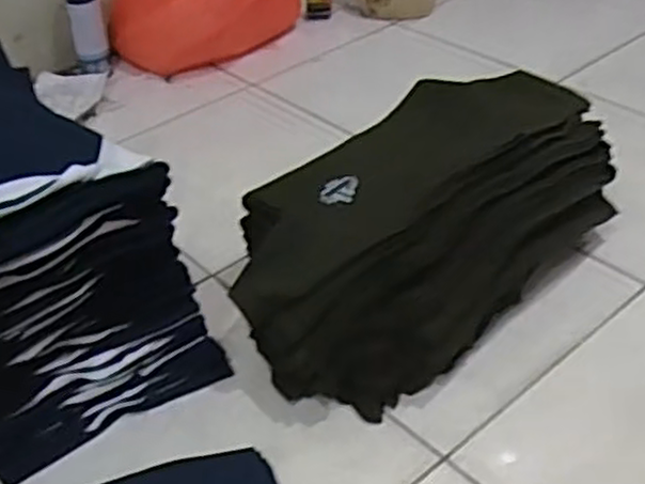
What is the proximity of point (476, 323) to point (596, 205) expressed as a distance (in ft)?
0.969

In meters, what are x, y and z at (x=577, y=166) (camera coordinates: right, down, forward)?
(0.324, -0.097, 1.021)

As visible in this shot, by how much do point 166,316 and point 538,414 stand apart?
1.398ft

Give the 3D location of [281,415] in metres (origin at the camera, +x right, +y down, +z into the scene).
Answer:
(-0.047, 0.194, 0.862)

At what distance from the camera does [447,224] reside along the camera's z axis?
86.1cm

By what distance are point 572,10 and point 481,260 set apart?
52.50 inches

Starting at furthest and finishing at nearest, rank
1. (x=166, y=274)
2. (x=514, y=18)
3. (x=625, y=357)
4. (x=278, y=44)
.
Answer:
(x=514, y=18), (x=278, y=44), (x=625, y=357), (x=166, y=274)

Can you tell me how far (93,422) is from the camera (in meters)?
0.837

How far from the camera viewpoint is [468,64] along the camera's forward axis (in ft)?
5.661

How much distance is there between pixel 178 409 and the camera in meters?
0.873

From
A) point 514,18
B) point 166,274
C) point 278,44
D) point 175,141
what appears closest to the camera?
point 166,274

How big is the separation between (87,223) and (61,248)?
0.034 m

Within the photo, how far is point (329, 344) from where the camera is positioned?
0.834 meters

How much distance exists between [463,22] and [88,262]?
4.665 ft

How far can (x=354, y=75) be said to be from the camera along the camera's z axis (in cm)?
169.1

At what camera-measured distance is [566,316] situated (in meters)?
0.991

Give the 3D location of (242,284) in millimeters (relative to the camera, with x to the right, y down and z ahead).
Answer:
(-91, 49, 871)

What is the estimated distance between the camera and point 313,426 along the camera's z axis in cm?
85.2

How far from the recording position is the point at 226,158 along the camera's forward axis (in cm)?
127.2

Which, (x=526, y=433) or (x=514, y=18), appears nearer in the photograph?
(x=526, y=433)

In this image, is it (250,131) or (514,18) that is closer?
(250,131)

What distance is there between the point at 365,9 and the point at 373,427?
1215 millimetres

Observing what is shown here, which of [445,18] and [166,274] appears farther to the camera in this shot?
[445,18]
